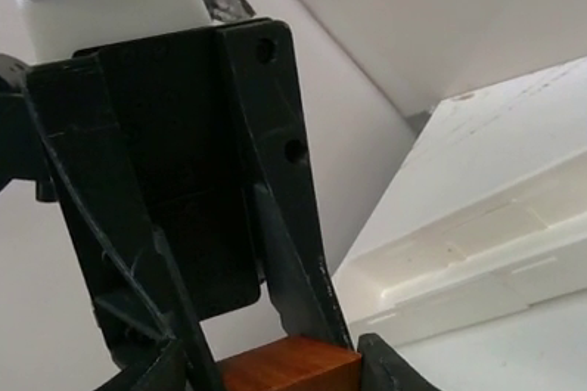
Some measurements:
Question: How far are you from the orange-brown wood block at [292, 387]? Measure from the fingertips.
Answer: 22 millimetres from the fingertips.

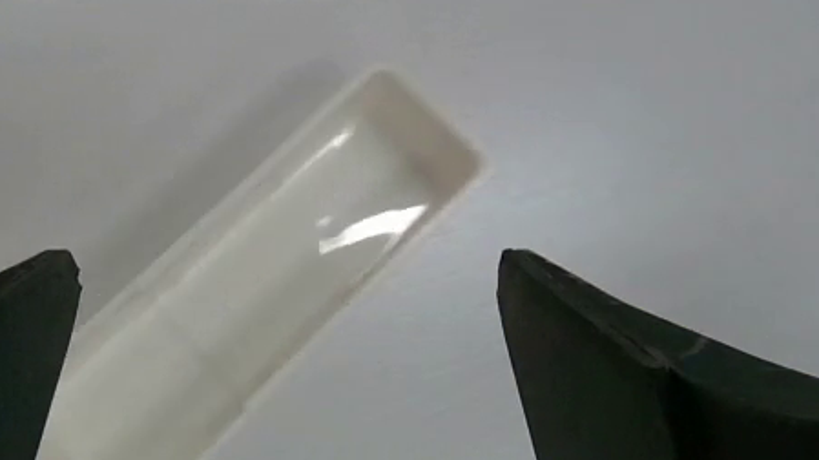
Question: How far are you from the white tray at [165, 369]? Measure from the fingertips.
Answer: 320 millimetres from the fingertips.

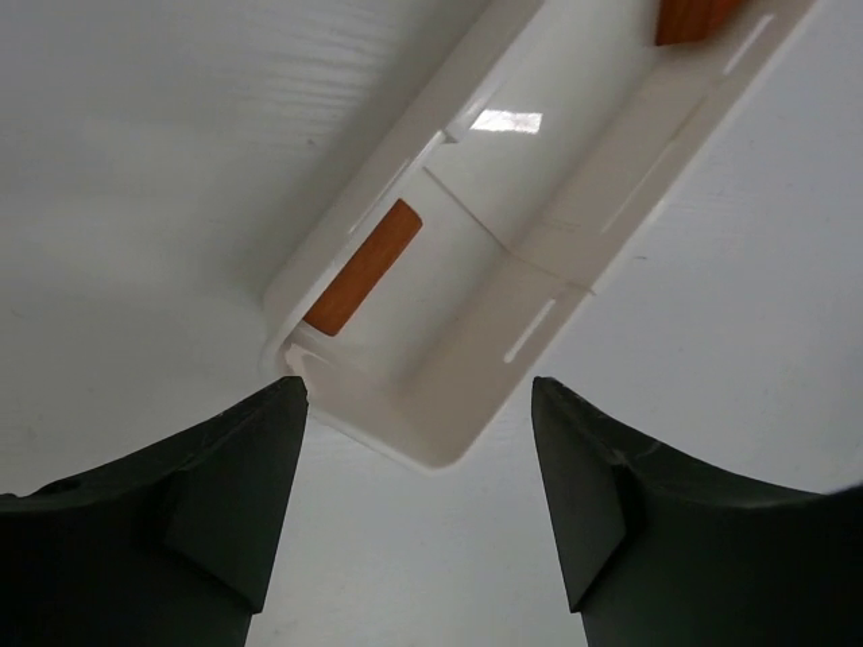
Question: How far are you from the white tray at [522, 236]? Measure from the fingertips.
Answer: 136 millimetres from the fingertips.

